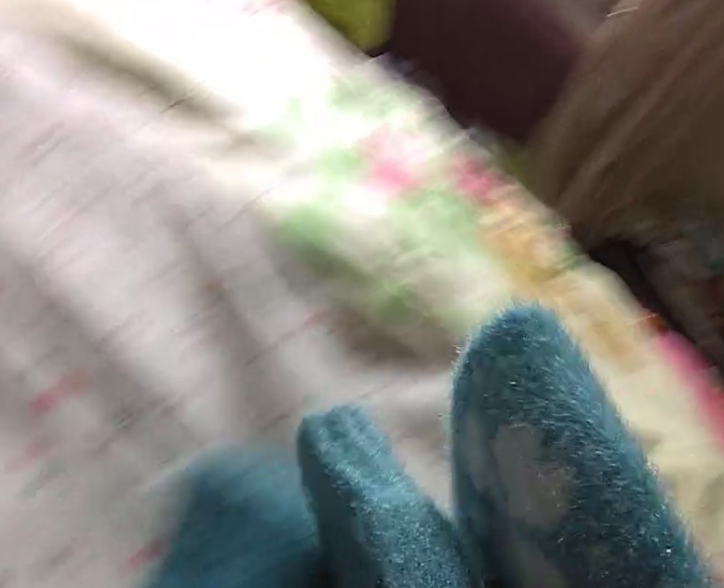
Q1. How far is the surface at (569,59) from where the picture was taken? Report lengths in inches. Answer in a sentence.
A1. In this image, the depth of the surface at (569,59) is roughly 73.6 inches.

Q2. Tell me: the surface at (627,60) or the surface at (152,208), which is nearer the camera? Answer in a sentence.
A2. Depth-wise, of the surface at (627,60) and the surface at (152,208), the nearer is the surface at (152,208).

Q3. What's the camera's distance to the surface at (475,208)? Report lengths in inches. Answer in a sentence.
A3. The surface at (475,208) sits 32.2 inches from the camera.

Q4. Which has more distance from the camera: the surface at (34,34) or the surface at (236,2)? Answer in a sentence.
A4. Of the surface at (236,2) and the surface at (34,34), the one farther from the camera is the surface at (236,2).

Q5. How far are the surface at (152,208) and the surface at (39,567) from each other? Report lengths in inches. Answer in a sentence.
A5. The distance of the surface at (152,208) from the surface at (39,567) is about 7.9 inches.

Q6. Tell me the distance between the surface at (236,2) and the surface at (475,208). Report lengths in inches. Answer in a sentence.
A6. Measured point to point, the surface at (236,2) and the surface at (475,208) are 15.0 inches apart.

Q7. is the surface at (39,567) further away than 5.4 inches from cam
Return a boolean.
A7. True

